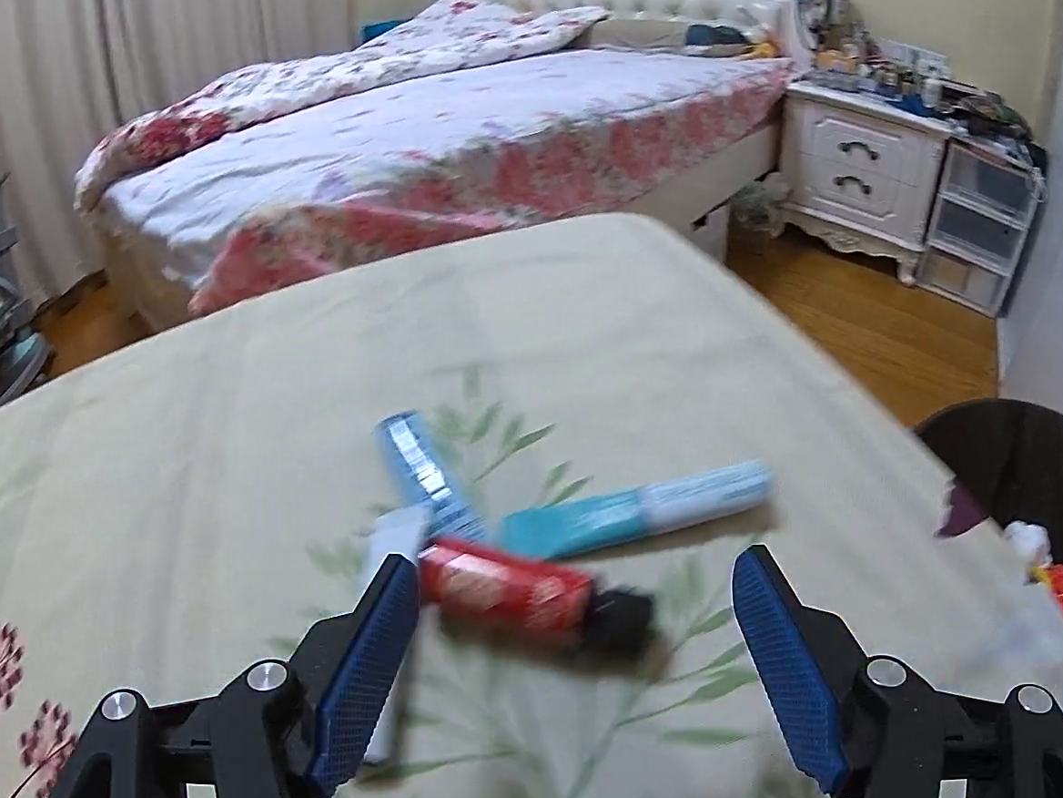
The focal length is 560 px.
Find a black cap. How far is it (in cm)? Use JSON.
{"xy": [620, 617], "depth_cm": 14.9}
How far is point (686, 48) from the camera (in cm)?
146.3
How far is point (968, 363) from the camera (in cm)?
126.4
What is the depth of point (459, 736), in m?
0.14
